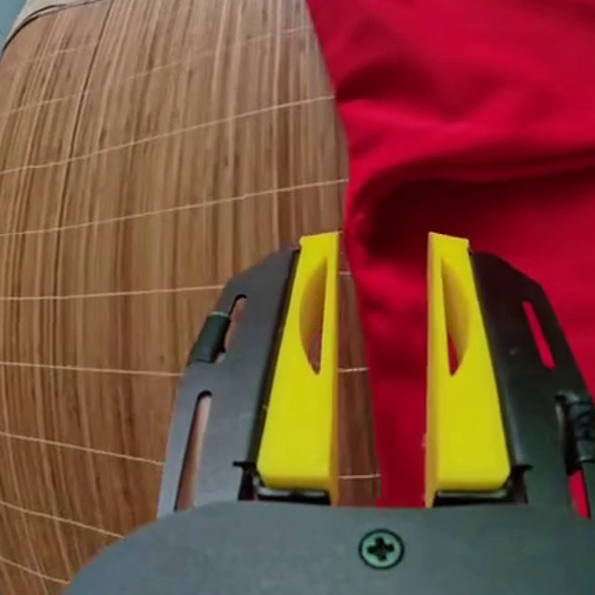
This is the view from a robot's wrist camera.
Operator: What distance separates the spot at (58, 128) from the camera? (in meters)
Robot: About 0.309 meters from the camera.
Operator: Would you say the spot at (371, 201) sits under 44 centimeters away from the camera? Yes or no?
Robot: yes
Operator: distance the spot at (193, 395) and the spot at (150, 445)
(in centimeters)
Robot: approx 20.6 centimeters
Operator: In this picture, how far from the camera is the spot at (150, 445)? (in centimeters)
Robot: Close to 25.5 centimeters.
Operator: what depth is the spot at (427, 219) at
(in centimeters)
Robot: 18.8 centimeters, roughly.
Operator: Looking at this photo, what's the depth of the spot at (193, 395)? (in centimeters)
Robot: Depth: 8.3 centimeters.
